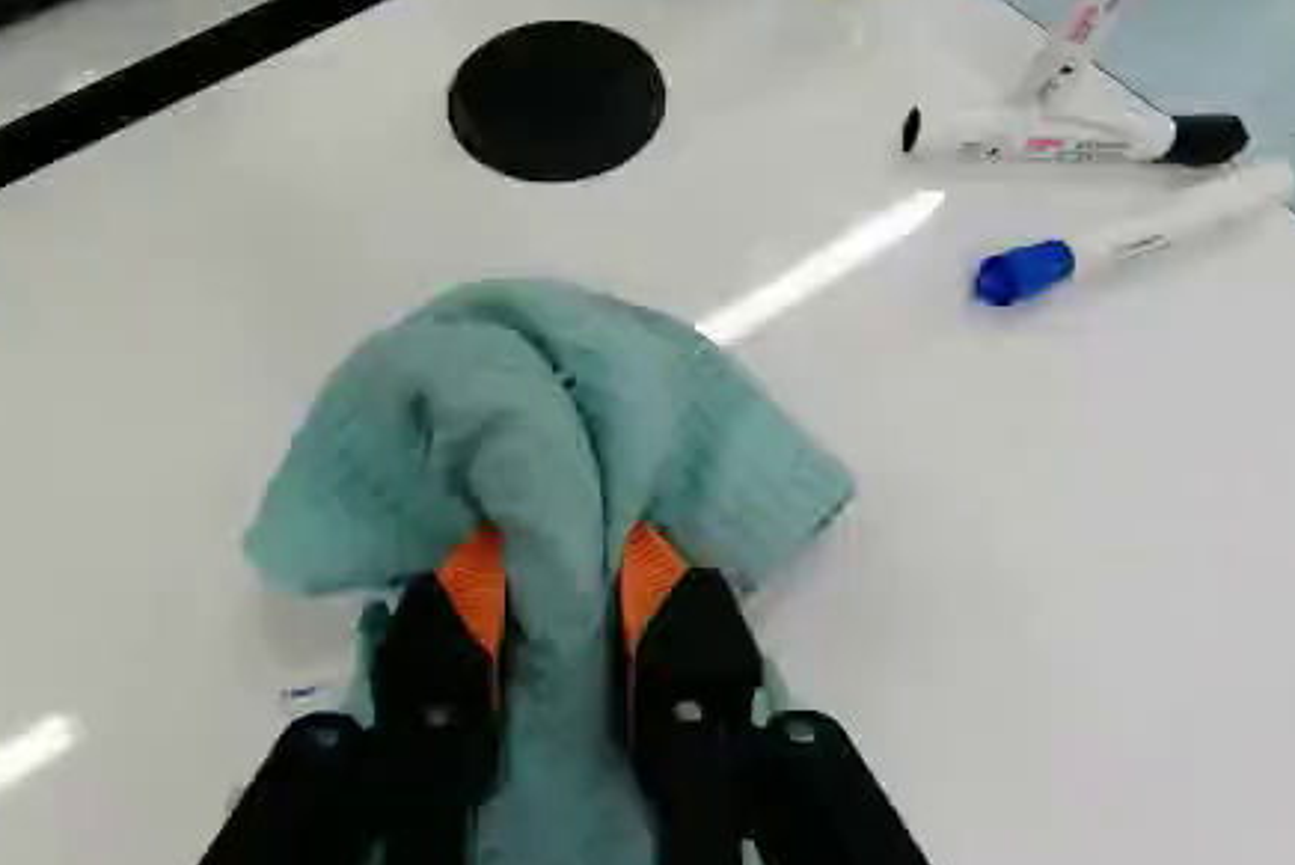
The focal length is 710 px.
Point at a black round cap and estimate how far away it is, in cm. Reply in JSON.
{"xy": [559, 102], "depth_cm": 28.9}
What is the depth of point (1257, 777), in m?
0.187
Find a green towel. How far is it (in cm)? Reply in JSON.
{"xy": [559, 414], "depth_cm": 13.8}
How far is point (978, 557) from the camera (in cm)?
21.3
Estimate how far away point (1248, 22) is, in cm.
126.4
